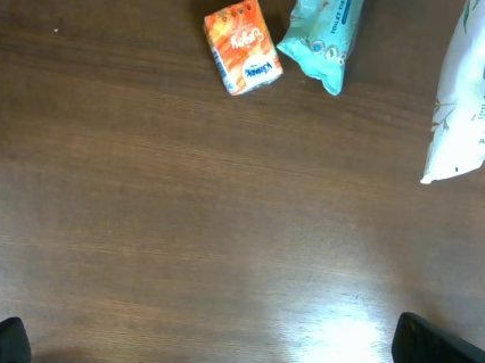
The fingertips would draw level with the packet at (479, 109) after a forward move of 20.7 centimetres.
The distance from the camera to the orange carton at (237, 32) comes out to 34.0 centimetres.
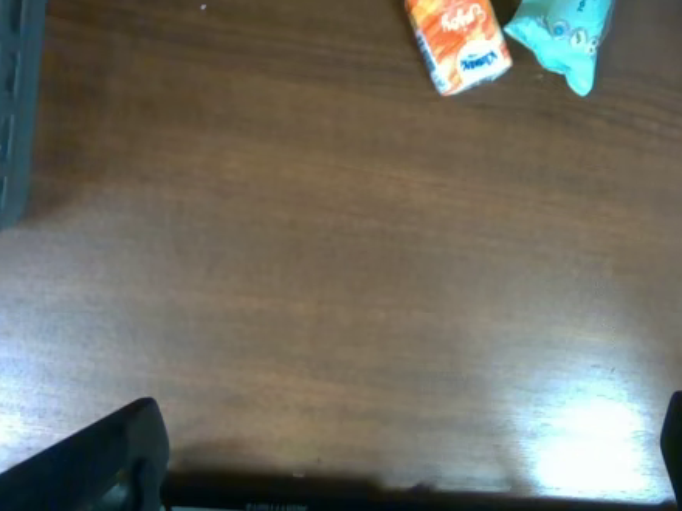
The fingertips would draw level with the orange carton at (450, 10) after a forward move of 30.6 centimetres.
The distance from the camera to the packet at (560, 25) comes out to 33.8 centimetres.
